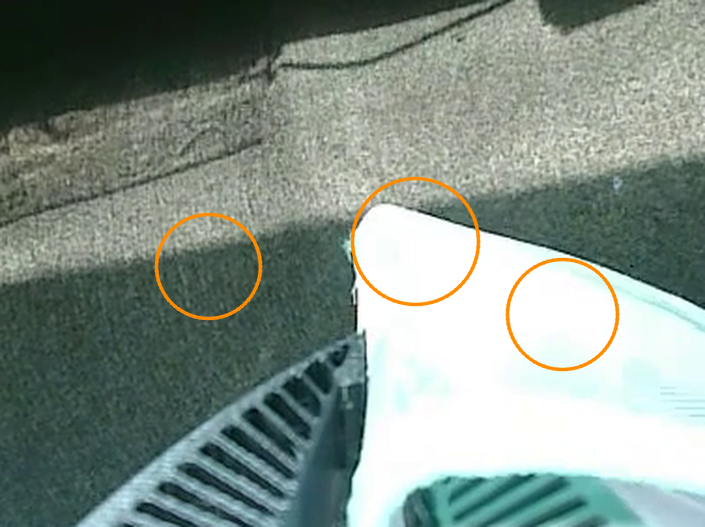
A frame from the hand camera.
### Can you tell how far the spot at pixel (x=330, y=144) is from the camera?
about 37 centimeters

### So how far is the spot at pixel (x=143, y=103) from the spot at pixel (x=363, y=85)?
about 11 centimeters

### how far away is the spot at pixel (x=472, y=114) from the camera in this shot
about 35 centimeters

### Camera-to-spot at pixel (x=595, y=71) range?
about 33 centimeters

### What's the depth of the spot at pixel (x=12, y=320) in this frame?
about 41 centimeters

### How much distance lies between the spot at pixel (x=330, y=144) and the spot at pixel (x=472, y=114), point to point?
about 6 centimeters

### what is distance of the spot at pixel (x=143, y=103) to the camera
about 40 centimeters

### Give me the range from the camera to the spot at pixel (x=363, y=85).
about 36 centimeters

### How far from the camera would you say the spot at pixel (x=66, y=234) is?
about 41 centimeters

